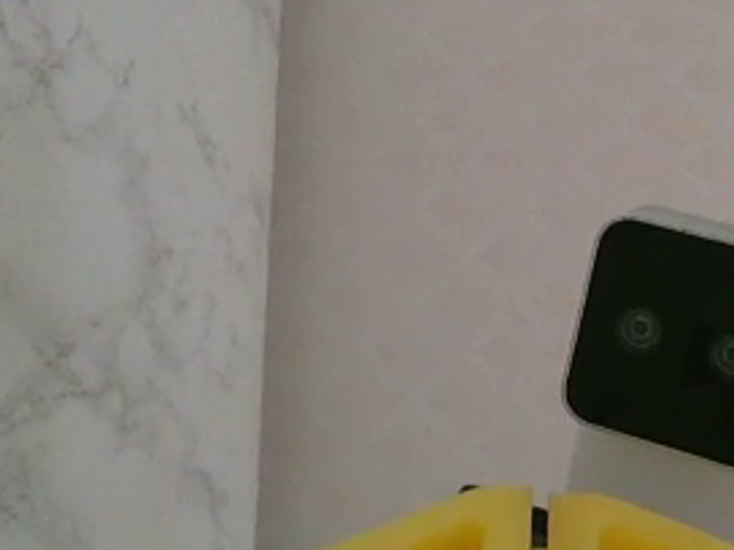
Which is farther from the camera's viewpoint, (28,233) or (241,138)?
(241,138)

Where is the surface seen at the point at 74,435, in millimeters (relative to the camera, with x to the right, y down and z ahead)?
(-101, 56, 395)

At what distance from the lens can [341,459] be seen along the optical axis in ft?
2.37

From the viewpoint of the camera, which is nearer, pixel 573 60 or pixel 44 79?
pixel 44 79

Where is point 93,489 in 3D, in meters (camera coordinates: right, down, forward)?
(-0.099, 0.078, 0.413)

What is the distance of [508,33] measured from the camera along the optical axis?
76.2 centimetres

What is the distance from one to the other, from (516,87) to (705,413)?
58.4cm

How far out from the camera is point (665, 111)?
73.9 cm

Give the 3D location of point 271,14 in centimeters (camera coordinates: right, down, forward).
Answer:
(-6.1, -16.9, 69.4)

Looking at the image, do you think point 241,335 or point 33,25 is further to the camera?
point 241,335

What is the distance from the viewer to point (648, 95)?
74.2 centimetres

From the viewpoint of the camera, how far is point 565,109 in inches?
29.44

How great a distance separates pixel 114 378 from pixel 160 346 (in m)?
0.06

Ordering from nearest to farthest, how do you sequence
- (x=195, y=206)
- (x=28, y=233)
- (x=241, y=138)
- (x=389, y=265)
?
(x=28, y=233)
(x=195, y=206)
(x=241, y=138)
(x=389, y=265)

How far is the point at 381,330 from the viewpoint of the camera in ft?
2.41

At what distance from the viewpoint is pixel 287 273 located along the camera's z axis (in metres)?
0.75

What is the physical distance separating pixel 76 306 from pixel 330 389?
35.2 cm

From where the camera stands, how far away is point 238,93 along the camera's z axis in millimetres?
617

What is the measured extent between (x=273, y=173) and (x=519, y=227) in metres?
0.17

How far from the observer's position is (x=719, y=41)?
2.437 ft

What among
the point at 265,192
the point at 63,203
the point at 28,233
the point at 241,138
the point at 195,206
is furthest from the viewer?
the point at 265,192

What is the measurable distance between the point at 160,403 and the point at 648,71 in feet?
1.45

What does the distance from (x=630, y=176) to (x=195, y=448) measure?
365 mm
